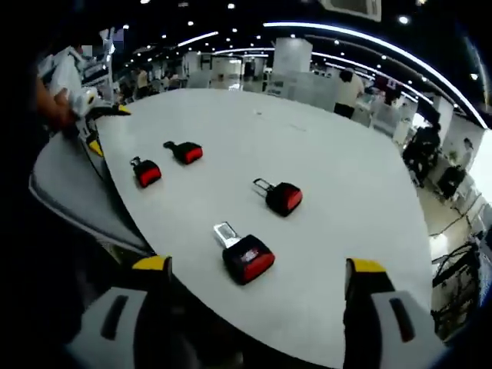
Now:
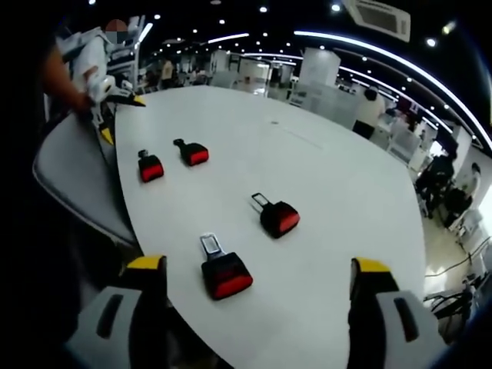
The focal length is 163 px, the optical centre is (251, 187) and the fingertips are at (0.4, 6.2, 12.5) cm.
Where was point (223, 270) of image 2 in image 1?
[244, 253]
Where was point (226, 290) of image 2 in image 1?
[251, 272]
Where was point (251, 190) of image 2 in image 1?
[251, 177]
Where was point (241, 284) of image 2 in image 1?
[265, 263]
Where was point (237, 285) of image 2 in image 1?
[261, 265]
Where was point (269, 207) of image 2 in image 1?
[272, 189]
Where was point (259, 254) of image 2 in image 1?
[272, 233]
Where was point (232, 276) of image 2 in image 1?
[255, 257]
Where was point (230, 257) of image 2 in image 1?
[248, 240]
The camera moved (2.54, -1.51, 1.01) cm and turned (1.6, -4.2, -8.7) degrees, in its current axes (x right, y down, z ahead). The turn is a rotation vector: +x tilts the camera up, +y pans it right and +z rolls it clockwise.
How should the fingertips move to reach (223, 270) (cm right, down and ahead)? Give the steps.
In image 1: (244, 253)
Lens distortion: too large to triangulate
Depth by eye: about 16.4 cm
Right of the camera: about -3.2 cm
Down from the camera: about 9.4 cm
From the fingertips = (right, down, depth) - fingertips = (-3.2, 9.4, 16.4) - (0.4, 6.2, 12.5) = (-3.6, 3.2, 3.9) cm
Would closing now pinch that exact spot? no
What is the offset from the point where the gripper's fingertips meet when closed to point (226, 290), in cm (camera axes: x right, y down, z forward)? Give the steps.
In image 1: (251, 272)
Lens distortion: too large to triangulate
Depth by eye: about 15.3 cm
Right of the camera: about -2.8 cm
Down from the camera: about 11.4 cm
From the fingertips = (right, down, depth) - fingertips = (-2.8, 11.4, 15.3) - (0.4, 6.2, 12.5) = (-3.2, 5.2, 2.8) cm
Would closing now pinch that exact spot? no
